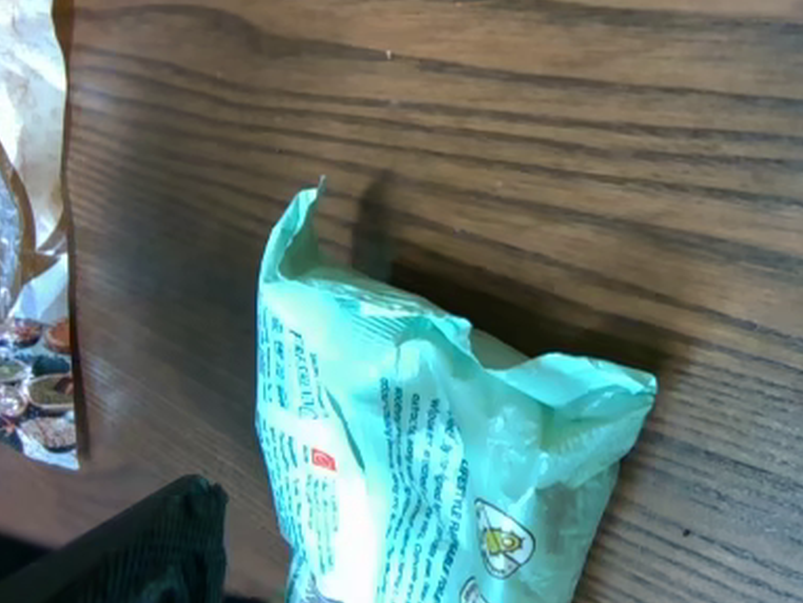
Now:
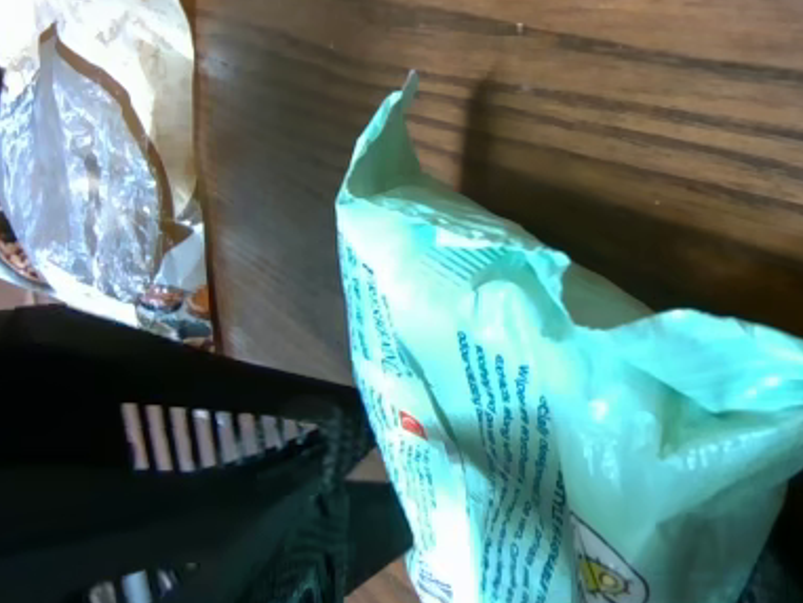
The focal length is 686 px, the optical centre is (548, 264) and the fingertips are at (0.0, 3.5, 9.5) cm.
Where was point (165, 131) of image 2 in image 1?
[31, 160]
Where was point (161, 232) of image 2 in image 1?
[20, 263]
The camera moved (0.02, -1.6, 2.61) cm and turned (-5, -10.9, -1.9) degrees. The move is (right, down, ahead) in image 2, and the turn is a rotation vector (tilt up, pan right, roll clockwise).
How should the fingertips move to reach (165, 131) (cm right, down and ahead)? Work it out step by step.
Same point in image 1: (31, 160)
Lens distortion: small
Corrected for the turn = (31, 160) rotated by (5, 10.9, 1.9) degrees = (209, 99)
Disparity in x = 209 − 165 = 44 px
Pixels from centre = 209 − 548 = -339 px
Depth = (focal length × move right − pixels from centre × move ahead) ÷ disparity = (686 × 0.02 − (-339) × 2.61) ÷ 44 = (13.72 − (-884.79)) ÷ 44 = 898.51 ÷ 44 = 20.4 cm
Right of the camera = (x − centre x) × depth ÷ focal length = (165 − 548) × 20.4 ÷ 686 = -11.4 cm
Down from the camera = (y − centre y) × depth ÷ focal length = (131 − 264) × 20.4 ÷ 686 = -4.0 cm
From the fingertips = (right, down, depth) − fingertips = (-11.4, -4.0, 20.4) − (0.0, 3.5, 9.5) = (-11.4, -7.5, 10.9) cm
Between the fingers? no
